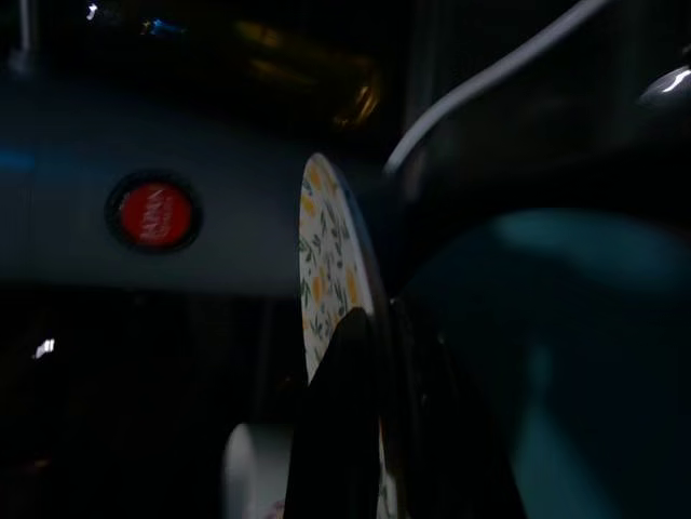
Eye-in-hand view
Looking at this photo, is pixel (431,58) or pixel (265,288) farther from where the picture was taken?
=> pixel (431,58)
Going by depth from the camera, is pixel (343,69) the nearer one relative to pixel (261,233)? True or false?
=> false
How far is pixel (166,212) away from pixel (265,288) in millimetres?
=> 78
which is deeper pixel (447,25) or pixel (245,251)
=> pixel (447,25)
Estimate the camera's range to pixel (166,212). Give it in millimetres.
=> 245
